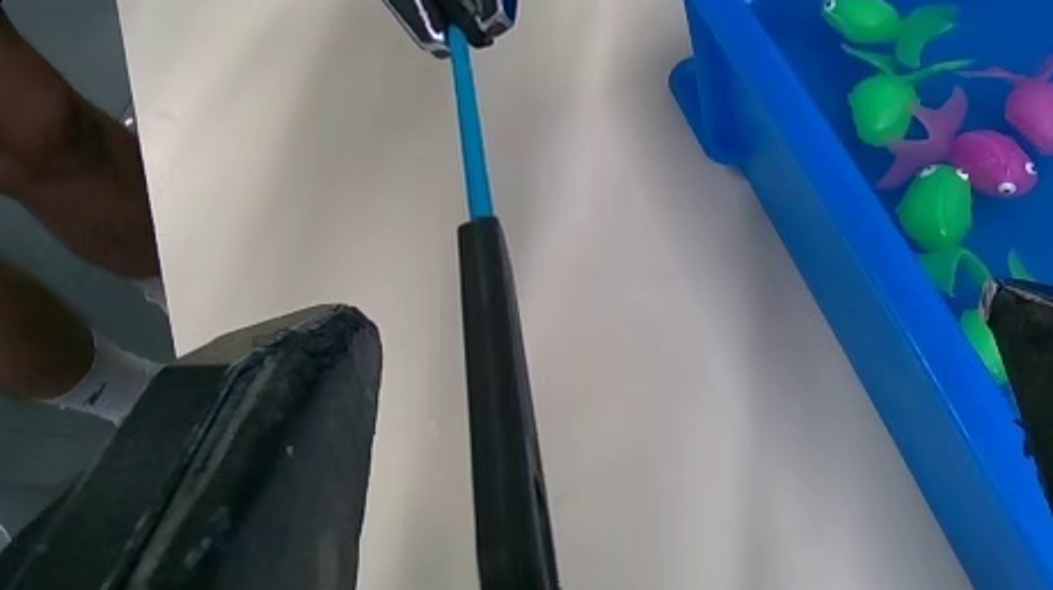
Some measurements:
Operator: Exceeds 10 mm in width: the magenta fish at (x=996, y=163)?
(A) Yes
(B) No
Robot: A
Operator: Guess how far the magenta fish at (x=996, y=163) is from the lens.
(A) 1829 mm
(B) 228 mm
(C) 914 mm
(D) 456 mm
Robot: B
